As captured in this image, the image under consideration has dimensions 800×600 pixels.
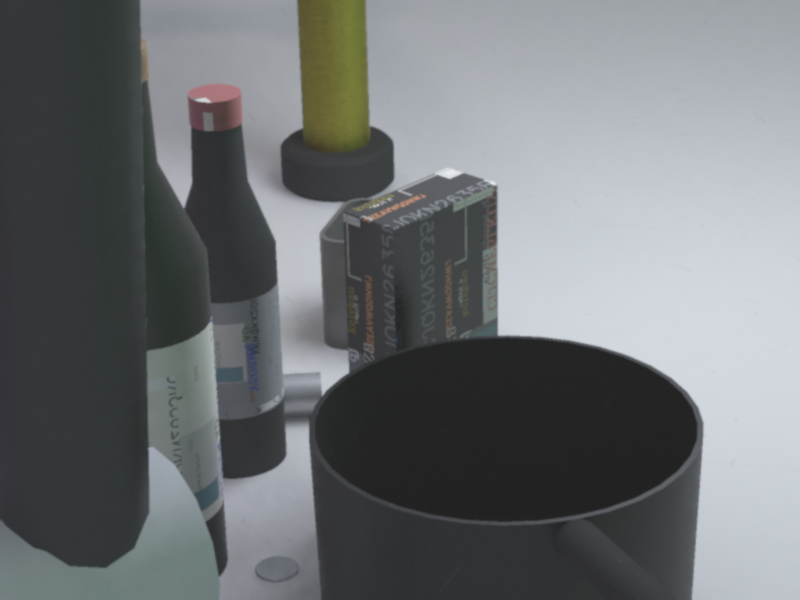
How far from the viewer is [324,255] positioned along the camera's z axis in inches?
55.91

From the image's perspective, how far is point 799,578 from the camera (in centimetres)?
118.1

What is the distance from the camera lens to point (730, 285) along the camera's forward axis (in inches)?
59.82

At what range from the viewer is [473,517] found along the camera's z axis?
1.239 meters

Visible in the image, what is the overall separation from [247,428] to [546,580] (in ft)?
0.981

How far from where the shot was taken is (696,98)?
1.859m

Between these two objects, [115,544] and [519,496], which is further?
[519,496]

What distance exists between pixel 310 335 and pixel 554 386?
30.1 centimetres

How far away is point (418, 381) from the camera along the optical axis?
1.194 metres

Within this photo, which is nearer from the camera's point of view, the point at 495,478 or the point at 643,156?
the point at 495,478

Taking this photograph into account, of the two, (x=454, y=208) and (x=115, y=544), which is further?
(x=454, y=208)

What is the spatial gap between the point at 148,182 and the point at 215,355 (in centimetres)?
18.4

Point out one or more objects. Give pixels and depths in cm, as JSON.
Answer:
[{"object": "pot", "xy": [506, 465], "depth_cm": 122.7}, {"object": "coin", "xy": [277, 569], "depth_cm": 119.8}]

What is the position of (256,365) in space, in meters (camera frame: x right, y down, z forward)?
(-0.083, 0.038, 1.266)

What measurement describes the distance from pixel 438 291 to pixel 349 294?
0.049m

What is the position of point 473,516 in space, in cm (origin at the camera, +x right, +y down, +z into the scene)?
(4.2, 12.3, 123.9)

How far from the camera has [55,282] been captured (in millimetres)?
877

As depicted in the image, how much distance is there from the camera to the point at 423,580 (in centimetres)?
104.3
